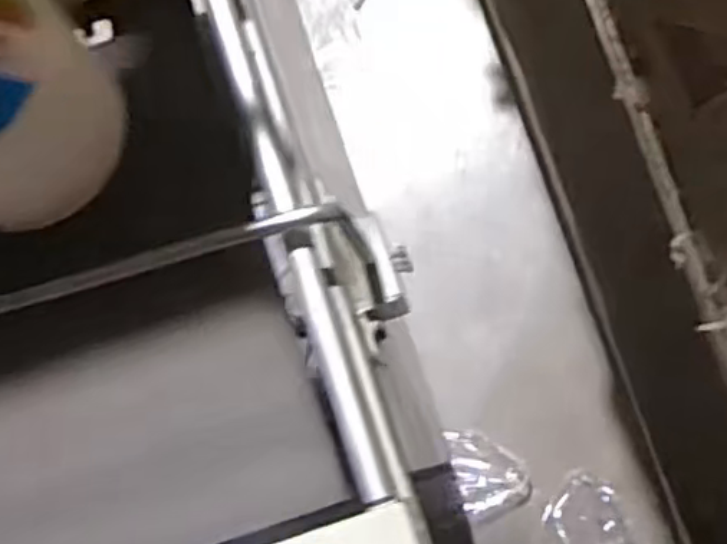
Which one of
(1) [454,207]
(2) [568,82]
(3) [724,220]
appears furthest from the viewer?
(1) [454,207]

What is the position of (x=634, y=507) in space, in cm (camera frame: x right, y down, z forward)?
(37.1, 32.2, 116.4)

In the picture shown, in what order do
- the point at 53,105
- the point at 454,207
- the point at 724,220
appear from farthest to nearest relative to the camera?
the point at 454,207, the point at 724,220, the point at 53,105

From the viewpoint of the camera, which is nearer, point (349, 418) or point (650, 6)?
point (349, 418)

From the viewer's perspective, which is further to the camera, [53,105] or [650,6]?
[650,6]

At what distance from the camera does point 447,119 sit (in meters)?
1.345

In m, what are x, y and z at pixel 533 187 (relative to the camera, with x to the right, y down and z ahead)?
(0.245, -0.121, 1.273)

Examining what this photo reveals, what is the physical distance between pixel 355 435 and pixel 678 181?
1.022ft

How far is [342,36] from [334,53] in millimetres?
28

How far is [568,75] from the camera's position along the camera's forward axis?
116.0 centimetres

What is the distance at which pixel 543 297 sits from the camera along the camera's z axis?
1.229 meters

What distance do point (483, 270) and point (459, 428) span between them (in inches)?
8.99

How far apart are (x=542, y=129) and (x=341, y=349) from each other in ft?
2.452

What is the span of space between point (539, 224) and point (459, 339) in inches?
7.84

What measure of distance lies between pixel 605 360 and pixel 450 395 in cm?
22.2

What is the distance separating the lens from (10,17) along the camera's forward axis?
1.701 ft

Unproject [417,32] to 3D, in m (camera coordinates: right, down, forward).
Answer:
(0.083, -0.355, 1.361)

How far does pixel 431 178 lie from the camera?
132.8 cm

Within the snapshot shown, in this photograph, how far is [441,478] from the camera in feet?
3.920

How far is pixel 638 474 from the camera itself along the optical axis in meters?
1.174

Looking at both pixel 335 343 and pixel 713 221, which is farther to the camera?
pixel 713 221

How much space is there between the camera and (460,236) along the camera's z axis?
4.213ft

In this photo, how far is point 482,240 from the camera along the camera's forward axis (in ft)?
4.188
